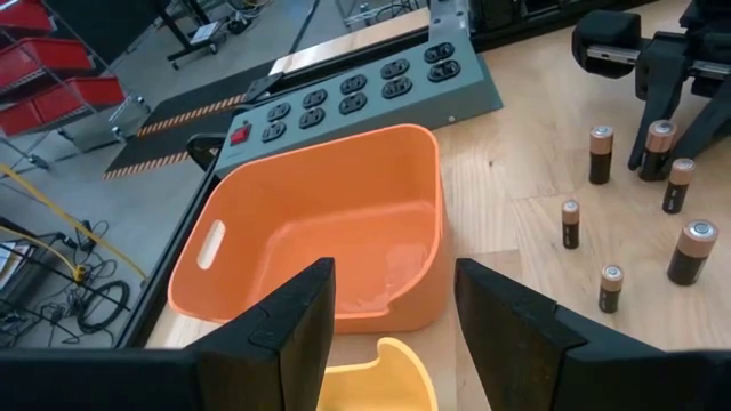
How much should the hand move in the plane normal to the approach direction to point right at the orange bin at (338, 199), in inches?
left by 1.5 in, then down by 2.1 in
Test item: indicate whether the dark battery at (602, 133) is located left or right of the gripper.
right
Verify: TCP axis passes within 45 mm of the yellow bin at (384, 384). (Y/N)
N
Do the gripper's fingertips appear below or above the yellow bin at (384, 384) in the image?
above
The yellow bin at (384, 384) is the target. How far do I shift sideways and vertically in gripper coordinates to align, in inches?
left by 0.1 in, then down by 4.4 in
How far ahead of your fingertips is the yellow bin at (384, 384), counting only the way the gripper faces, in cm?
~6.7 cm
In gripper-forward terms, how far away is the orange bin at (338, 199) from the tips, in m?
~0.230 m
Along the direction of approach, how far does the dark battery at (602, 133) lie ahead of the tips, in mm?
~150 mm
